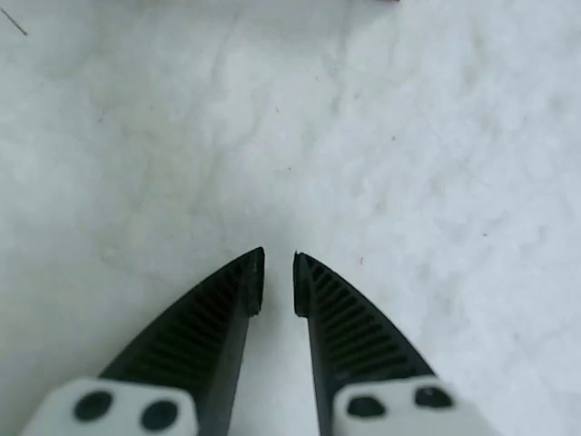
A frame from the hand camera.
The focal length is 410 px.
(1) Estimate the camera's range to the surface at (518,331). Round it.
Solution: 13 cm
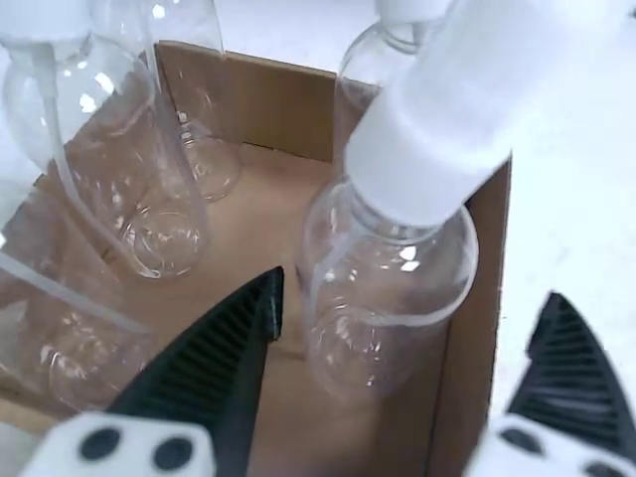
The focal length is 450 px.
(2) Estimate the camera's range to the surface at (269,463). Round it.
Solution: 16 cm
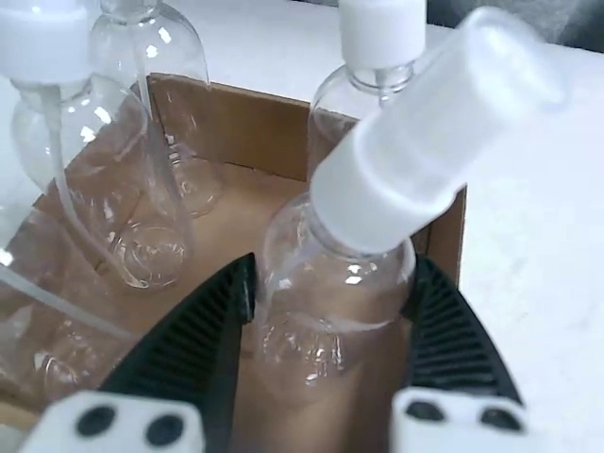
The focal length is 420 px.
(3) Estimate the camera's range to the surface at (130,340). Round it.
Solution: 18 cm
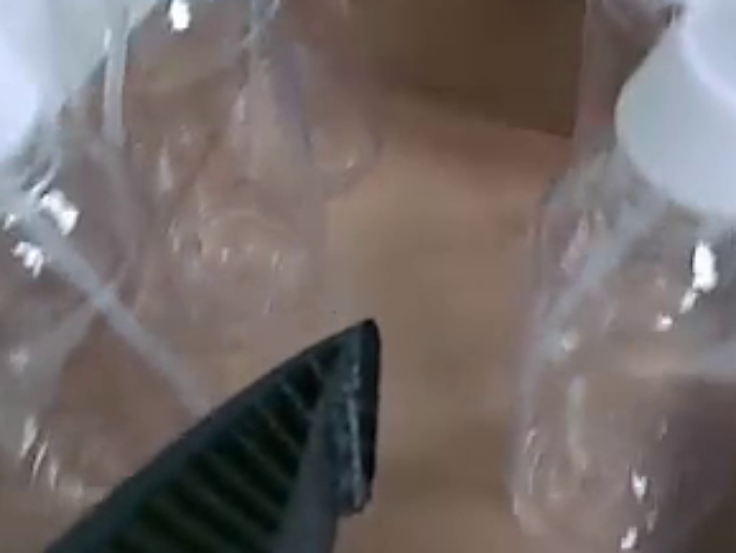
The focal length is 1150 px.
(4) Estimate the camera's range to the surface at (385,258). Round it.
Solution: 27 cm
